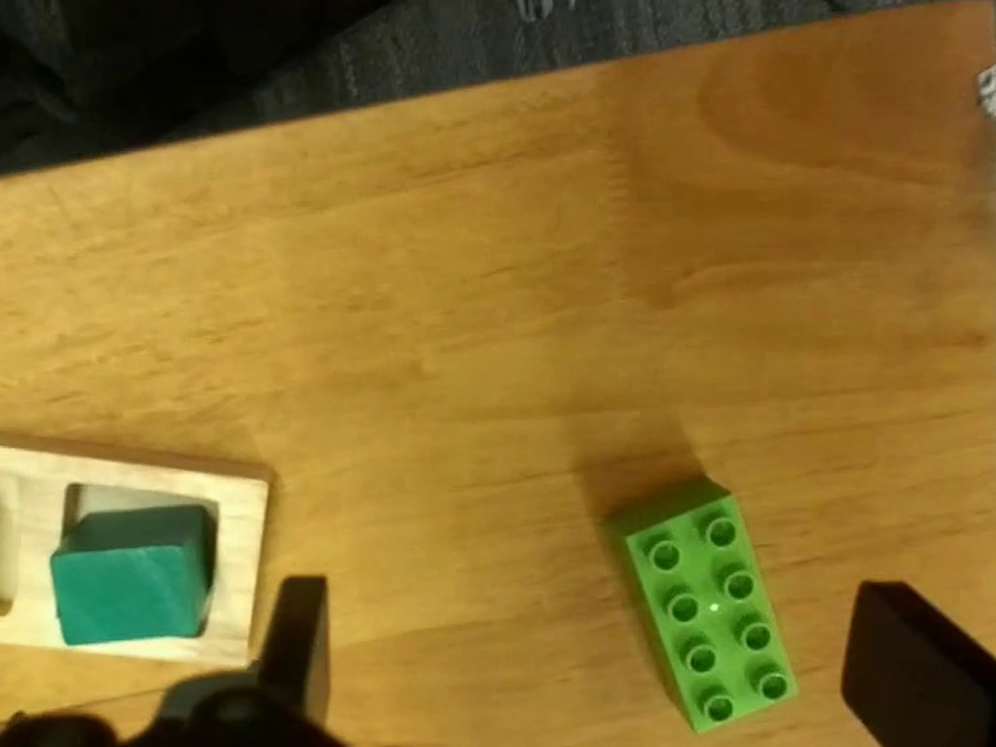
Query: What does the studded brick measure lengthwise (meters)?
Result: 0.066 m.
Query: Give me the width of the studded brick, please. I need it in meters.
Result: 0.031 m.
Query: Checking: how far is the studded brick from my camera right now (meters)?
Result: 0.265 m.
